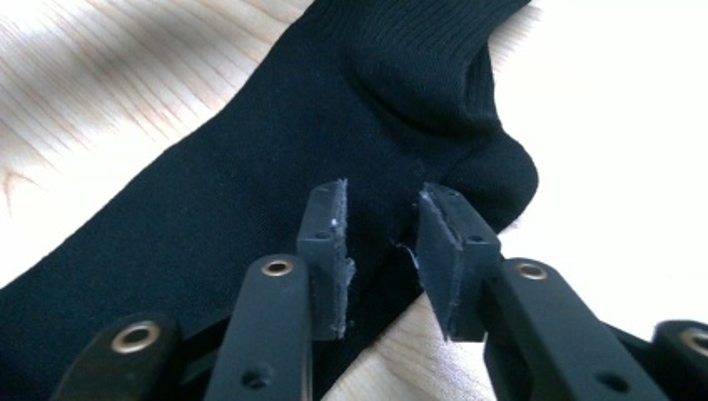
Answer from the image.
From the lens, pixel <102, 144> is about fourteen centimetres away.
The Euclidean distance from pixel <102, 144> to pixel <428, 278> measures thirteen centimetres.
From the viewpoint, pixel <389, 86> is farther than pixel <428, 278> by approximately five centimetres.
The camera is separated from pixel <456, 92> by twelve centimetres.
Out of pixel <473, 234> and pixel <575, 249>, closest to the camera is pixel <473, 234>.
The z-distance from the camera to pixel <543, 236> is twelve centimetres.
